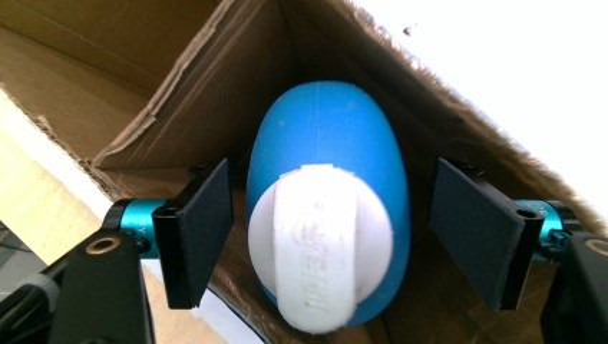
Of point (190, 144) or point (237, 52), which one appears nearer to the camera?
point (237, 52)

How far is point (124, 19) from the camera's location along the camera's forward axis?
188 millimetres

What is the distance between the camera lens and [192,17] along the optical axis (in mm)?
229

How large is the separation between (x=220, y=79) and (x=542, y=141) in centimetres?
25.1

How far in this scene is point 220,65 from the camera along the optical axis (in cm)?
13.6

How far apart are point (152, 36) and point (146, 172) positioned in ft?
0.37

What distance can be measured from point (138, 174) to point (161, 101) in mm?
44

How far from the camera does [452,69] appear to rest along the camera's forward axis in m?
0.25

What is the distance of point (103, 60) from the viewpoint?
195 millimetres

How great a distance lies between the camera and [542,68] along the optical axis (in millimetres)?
248

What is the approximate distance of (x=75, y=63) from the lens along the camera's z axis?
0.585 ft

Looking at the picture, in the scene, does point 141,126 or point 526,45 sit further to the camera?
point 526,45

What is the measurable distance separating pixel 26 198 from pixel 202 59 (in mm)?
289

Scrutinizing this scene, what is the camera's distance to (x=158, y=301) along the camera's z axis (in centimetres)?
27.8

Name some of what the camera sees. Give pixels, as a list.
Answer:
- box (144, 86)

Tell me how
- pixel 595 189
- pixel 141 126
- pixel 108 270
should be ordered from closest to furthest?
pixel 108 270
pixel 141 126
pixel 595 189

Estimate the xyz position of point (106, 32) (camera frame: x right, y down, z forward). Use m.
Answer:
(-0.119, -0.084, 0.185)

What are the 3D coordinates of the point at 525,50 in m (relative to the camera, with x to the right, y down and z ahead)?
(0.179, -0.098, 0.250)
